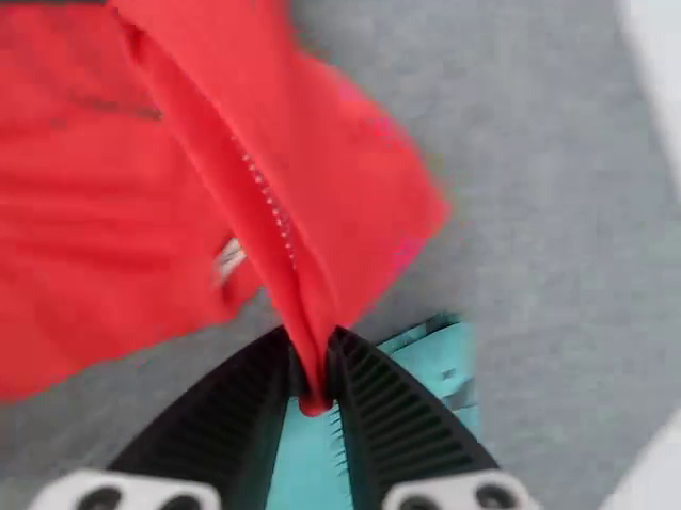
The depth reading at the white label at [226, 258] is 22.6 centimeters.
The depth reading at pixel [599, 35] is 34.6 centimeters.
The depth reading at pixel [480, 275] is 34.0 centimeters.
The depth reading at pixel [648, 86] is 36.3 centimeters.
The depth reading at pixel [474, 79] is 30.5 centimeters.
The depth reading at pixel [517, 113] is 32.6 centimeters.
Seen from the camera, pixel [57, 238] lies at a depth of 20.3 centimeters.
